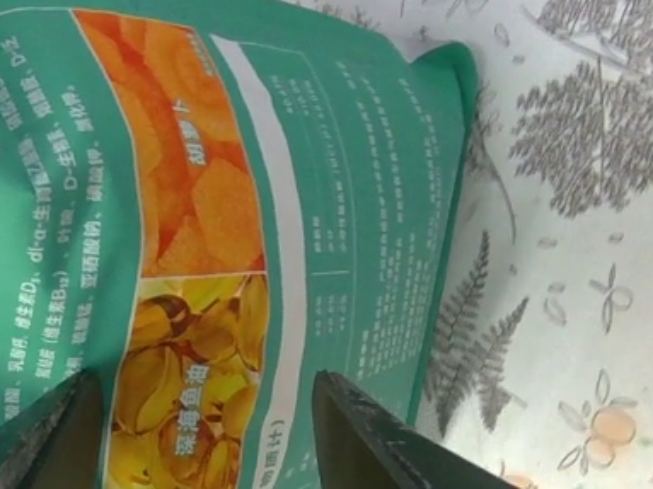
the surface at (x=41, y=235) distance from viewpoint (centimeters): 12.6
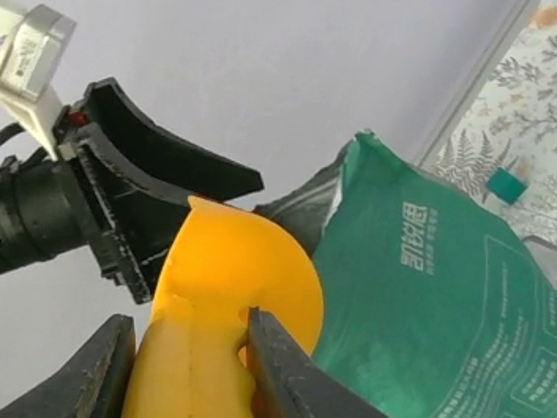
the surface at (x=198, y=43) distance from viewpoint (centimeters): 78.8
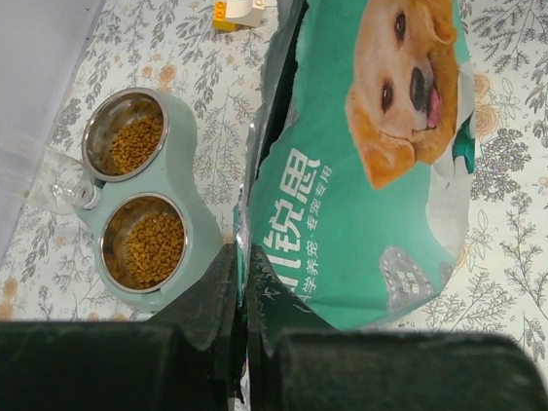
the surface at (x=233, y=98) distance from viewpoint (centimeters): 56.1
